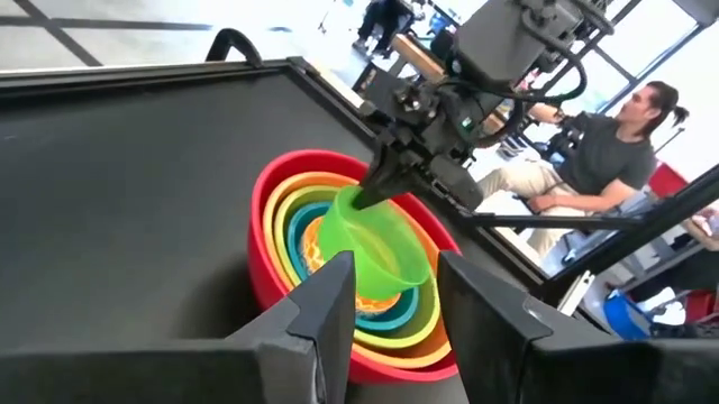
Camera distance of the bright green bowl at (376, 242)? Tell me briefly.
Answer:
Looking through the camera, the bright green bowl at (376, 242) is about 0.386 meters away.
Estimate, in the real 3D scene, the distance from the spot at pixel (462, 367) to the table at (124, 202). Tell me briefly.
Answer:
The Euclidean distance from the spot at pixel (462, 367) to the table at (124, 202) measures 0.383 meters.
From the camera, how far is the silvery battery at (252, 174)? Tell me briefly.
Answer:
I can't answer that: there isn't a silvery battery in the photo.
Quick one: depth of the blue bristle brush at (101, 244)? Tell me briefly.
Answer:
I can't spot any blue bristle brush.
